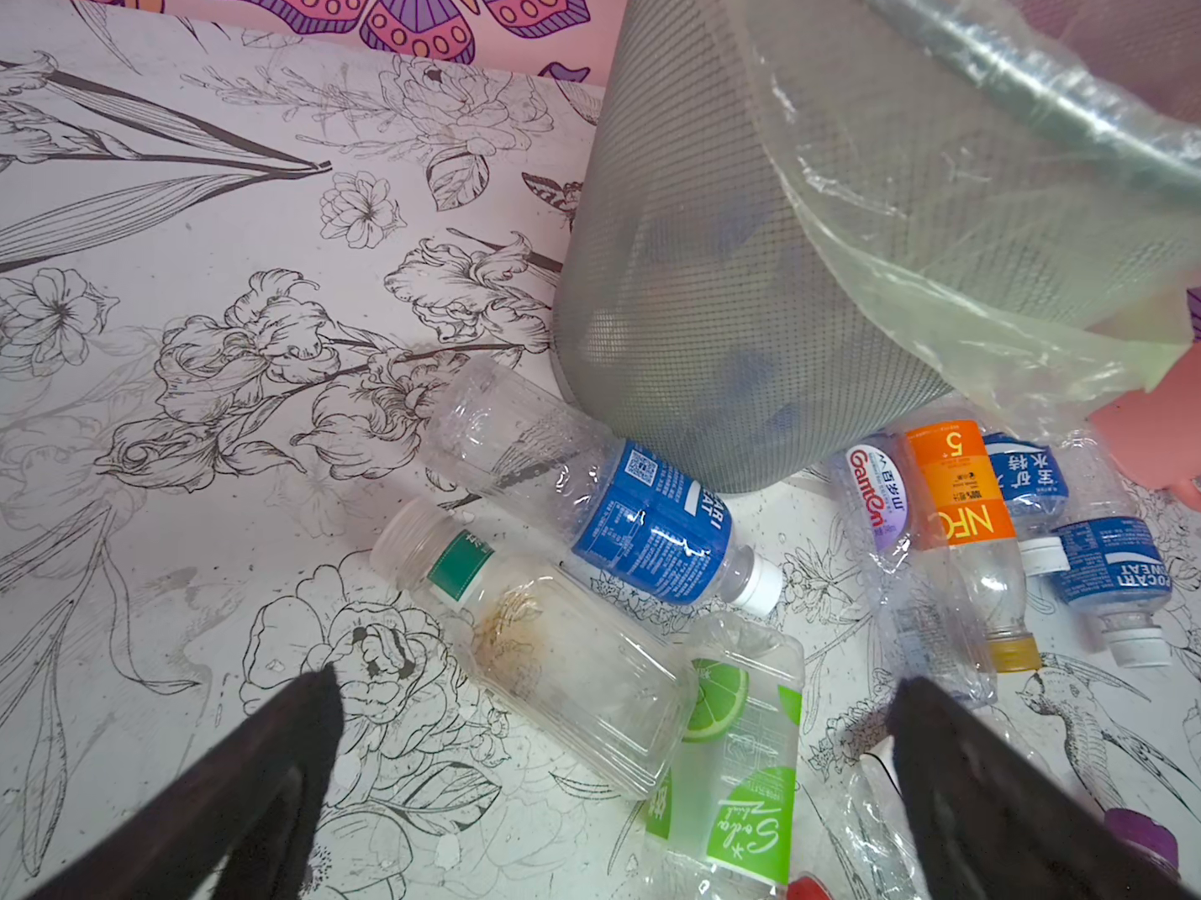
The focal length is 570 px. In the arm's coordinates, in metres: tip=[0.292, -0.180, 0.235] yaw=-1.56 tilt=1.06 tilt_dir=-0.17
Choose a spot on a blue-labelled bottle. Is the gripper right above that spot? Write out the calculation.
Blue-labelled bottle: pixel (512, 441)
Spot straight below the gripper: (474, 747)
Error right in the image ≈ 0.002 m
Error up in the image ≈ 0.153 m
Image right, in the arm's axes = (cos(yaw), sin(yaw)) = (cos(-1.56), sin(-1.56)) = (0.011, -1.000)
Image up, in the arm's axes = (-sin(yaw), cos(yaw)) = (1.000, 0.011)
Move = error right * image right + error up * image up = 0.002 * (0.011, -1.000) + 0.153 * (1.000, 0.011) = (0.153, 0.000) m
Target = tip + move = (0.292, -0.180) + (0.153, 0.000) = (0.445, -0.180) m
Distance to move = sqrt(0.153^2 + 0.000^2) = 0.153 m
Lined up (within 0.02 m)? 0.153 >= 0.02, so no
